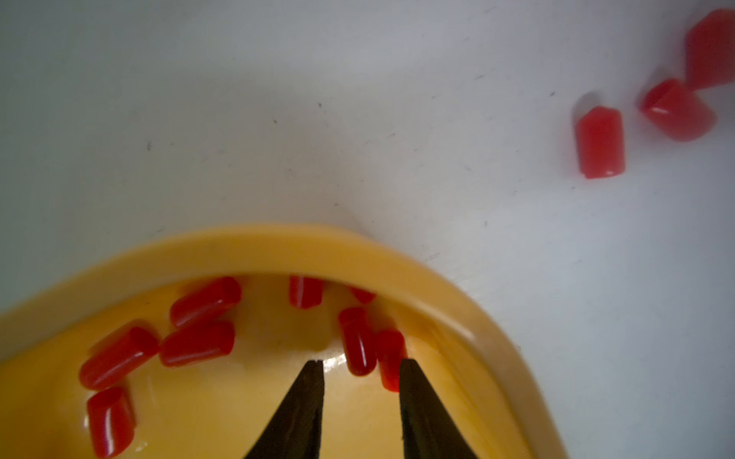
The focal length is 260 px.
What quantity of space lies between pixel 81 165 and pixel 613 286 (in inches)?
8.27

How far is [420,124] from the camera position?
0.09 metres

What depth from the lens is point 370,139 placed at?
92 millimetres

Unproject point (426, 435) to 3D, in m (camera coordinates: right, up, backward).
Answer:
(0.015, -0.047, -0.062)

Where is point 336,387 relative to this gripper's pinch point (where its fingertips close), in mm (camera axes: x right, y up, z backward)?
(-12, -15, -17)

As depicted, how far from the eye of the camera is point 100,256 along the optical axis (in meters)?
0.10

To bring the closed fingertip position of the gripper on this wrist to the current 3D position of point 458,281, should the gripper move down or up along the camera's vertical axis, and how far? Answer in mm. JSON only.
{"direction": "up", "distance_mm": 29}

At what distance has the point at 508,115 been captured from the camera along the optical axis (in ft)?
0.31

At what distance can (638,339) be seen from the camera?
11.6cm

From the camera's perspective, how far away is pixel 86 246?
9.4 centimetres

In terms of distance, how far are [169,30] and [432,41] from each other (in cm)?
8.6

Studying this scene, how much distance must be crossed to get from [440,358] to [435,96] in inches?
3.86

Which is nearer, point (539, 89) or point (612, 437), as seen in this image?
point (539, 89)

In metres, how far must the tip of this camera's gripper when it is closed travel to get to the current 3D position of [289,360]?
0.03

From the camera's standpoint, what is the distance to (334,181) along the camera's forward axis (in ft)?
0.31

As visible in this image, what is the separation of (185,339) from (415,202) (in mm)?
100

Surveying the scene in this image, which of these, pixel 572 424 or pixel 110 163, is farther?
pixel 572 424

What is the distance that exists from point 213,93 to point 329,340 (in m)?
0.10

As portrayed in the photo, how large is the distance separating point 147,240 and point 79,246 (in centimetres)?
2.4

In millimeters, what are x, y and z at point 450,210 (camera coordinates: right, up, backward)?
(34, 6, -99)

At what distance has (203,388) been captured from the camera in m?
0.11

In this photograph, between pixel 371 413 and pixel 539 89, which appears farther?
pixel 371 413

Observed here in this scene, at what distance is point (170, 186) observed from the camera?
92 millimetres

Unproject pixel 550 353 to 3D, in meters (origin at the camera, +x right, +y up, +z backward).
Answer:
(0.084, -0.053, -0.115)

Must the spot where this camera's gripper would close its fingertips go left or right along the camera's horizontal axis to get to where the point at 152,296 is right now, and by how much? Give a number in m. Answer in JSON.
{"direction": "left", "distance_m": 0.080}
